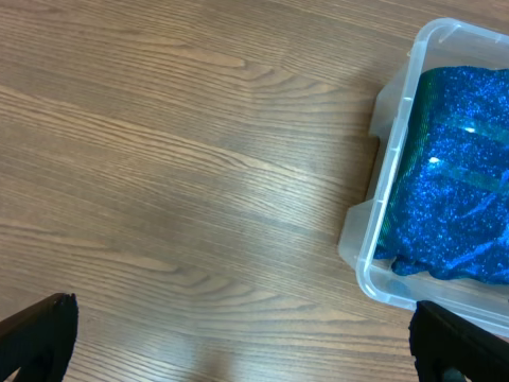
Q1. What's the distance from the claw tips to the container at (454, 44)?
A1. 36.9 cm

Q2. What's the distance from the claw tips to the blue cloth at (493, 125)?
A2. 34.4 cm

